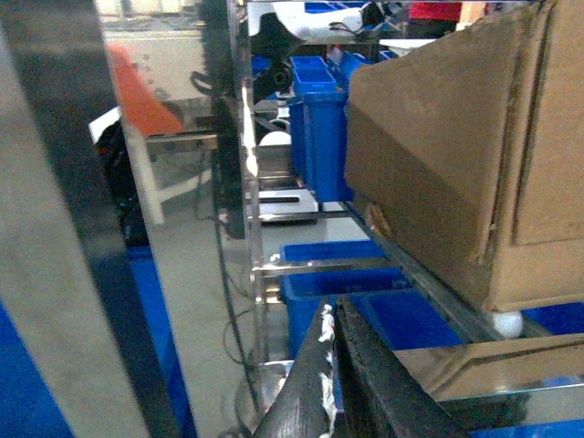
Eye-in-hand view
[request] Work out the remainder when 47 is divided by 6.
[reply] The remainder is 5
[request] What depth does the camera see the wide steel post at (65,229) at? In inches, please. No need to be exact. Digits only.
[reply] 5
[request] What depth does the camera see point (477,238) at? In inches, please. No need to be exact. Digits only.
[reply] 10
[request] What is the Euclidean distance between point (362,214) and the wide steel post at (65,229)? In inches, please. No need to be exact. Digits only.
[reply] 19
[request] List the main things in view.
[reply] Metal posts and rails, cardboard, blue bins, a dark gripper part
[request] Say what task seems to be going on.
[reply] The gripper seems to be reaching in among metal racks near a cardboard box, perhaps to handle stored items.
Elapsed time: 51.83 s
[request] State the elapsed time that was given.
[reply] The elapsed time given is 51.83 s.
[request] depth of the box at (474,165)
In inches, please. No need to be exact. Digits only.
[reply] 10
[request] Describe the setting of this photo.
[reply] It looks like an indoor storage or work area with metal shelving or framing and blue bins.
